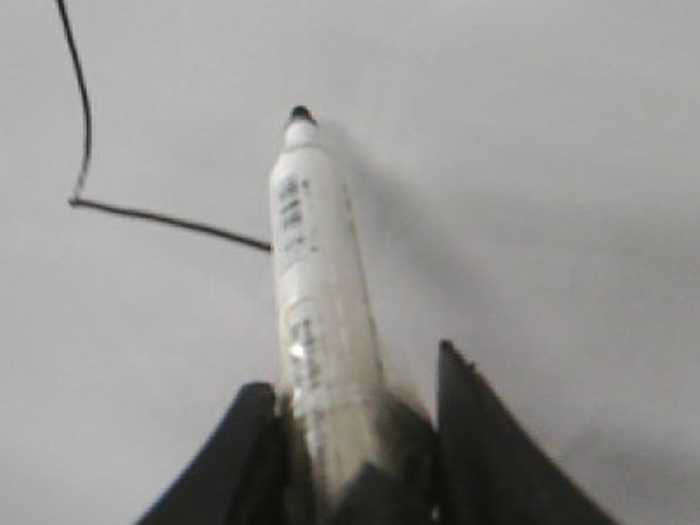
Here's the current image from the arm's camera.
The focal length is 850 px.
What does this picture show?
Dark gripper fingers hold a white marker with a black tip over a pale surface that has a thin black line on it.
Next, the distance between the white marker located at [319, 311] and point [317, 316]. Give it in centimeters. Just the number.
0.1
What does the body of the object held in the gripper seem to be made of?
Plastic
Camera distance of point [359, 260] in centimeters? Just the number.
14.3
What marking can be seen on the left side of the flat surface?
There is a thin dark line that bends at a sharp corner.
